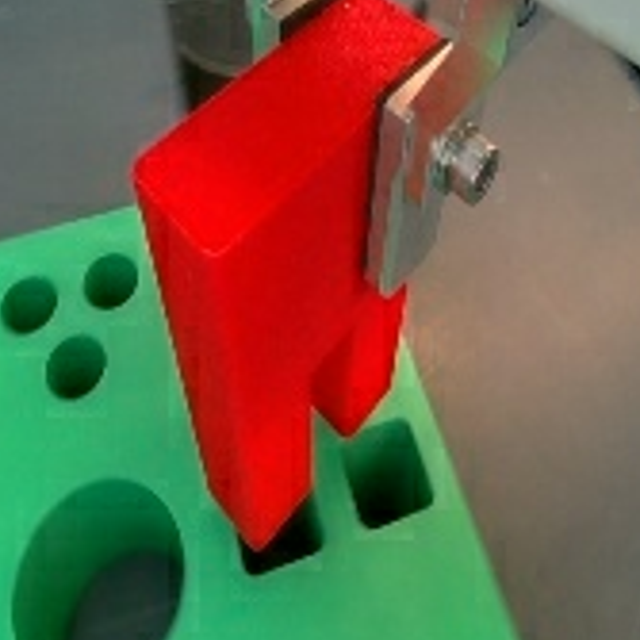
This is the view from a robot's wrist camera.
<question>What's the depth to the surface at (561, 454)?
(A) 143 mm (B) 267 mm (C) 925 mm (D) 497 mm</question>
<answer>(B) 267 mm</answer>
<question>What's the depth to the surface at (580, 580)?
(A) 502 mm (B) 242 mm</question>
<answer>(B) 242 mm</answer>
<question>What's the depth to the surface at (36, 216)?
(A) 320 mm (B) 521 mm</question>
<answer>(A) 320 mm</answer>
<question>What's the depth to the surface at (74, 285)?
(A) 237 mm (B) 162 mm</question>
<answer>(A) 237 mm</answer>
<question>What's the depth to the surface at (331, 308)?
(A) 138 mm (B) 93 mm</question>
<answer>(A) 138 mm</answer>
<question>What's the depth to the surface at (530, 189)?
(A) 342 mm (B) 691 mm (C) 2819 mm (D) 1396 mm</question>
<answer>(A) 342 mm</answer>
